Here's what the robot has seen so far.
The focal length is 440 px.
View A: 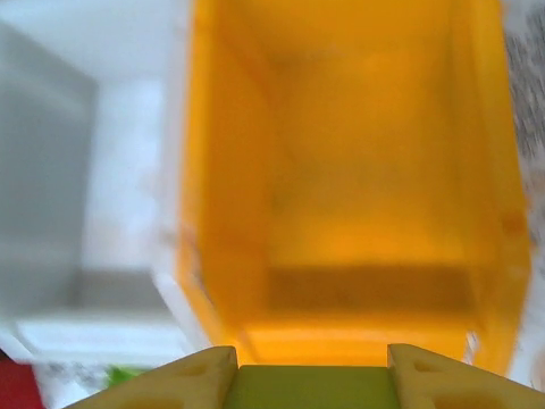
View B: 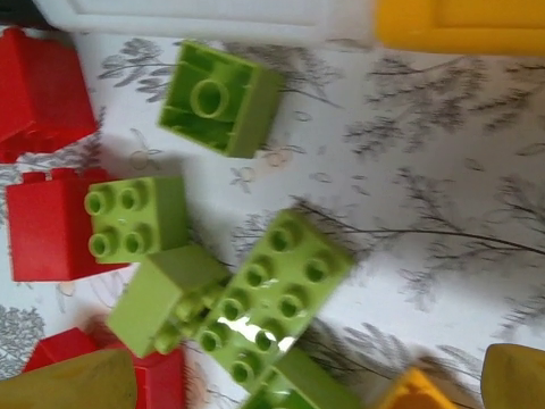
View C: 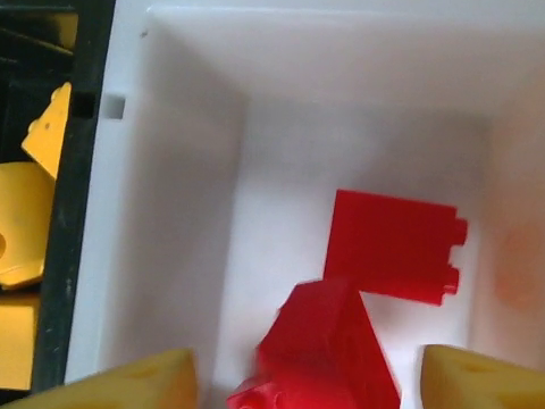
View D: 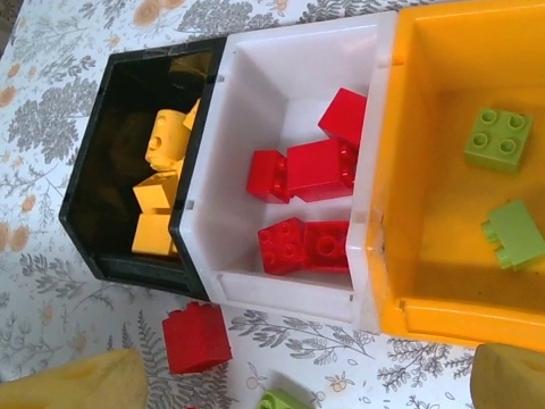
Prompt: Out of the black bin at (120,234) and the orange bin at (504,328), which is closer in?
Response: orange bin

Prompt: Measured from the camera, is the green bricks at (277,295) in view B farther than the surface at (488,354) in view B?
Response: yes

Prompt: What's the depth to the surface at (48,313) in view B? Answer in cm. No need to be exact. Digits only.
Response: 22

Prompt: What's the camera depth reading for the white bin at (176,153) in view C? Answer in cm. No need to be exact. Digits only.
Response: 13

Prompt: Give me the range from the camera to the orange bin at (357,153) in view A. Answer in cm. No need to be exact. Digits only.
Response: 23

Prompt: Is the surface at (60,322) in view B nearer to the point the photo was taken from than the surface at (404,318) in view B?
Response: no

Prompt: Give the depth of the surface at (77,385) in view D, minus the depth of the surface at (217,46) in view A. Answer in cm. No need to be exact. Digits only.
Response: -11

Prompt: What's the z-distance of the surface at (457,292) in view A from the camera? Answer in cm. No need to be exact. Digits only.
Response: 20

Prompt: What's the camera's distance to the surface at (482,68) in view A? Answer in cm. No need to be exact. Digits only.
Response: 15

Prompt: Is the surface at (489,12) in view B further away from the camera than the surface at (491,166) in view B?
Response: no

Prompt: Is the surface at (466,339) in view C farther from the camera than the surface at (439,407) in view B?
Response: yes

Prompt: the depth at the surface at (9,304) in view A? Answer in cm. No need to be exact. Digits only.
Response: 23

